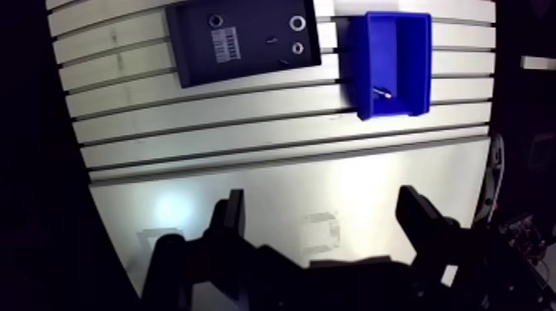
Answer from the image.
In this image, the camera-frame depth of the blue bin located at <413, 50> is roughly 0.43 m.
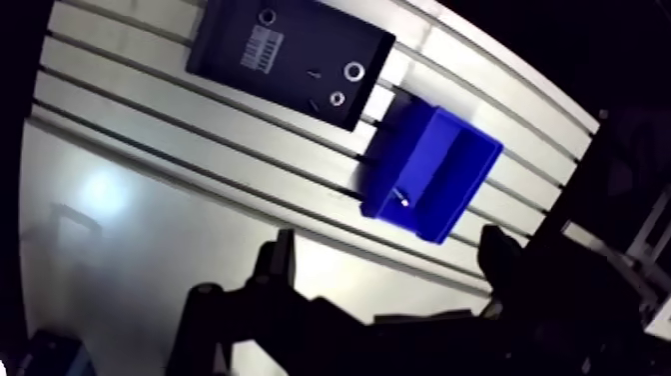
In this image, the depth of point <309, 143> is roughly 0.48 m.
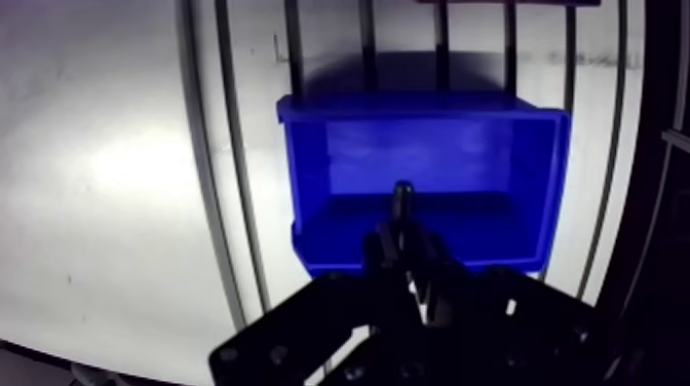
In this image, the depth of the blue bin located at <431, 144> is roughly 0.27 m.
